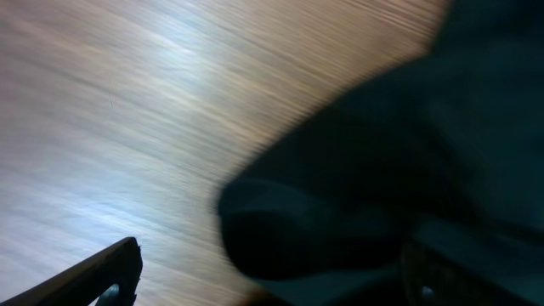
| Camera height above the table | 168 mm. |
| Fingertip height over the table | 81 mm. |
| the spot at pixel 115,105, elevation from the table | 0 mm. |
